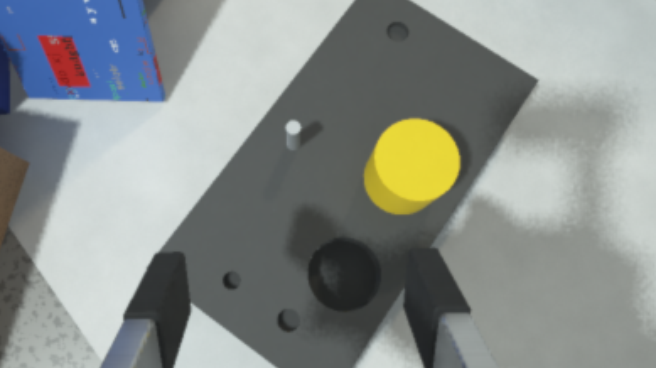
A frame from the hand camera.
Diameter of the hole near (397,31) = 0.4 inches
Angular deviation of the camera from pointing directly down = 14°
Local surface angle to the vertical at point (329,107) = 90°
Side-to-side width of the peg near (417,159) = 1.3 inches
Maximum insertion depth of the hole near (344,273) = 0.5 inches
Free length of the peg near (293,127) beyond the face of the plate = 0.9 inches
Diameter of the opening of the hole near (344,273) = 1.3 inches
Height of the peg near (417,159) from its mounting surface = 1.2 inches
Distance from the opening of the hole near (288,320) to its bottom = 0.2 inches
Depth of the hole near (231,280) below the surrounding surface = 0.2 inches
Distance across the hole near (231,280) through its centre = 0.3 inches
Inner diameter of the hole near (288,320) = 0.4 inches
